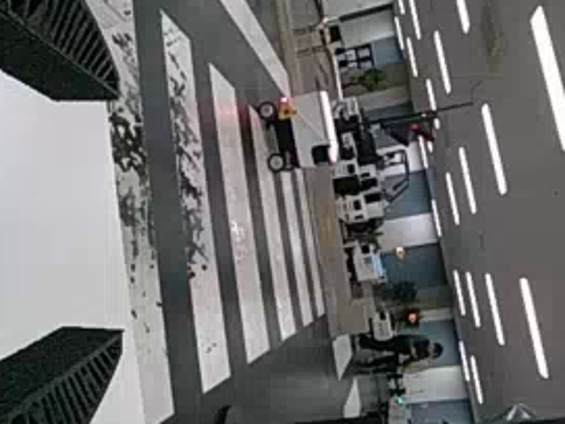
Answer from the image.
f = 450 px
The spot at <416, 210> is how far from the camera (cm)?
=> 1501
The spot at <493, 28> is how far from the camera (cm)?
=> 533
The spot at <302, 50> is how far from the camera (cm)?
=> 710
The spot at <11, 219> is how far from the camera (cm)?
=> 46
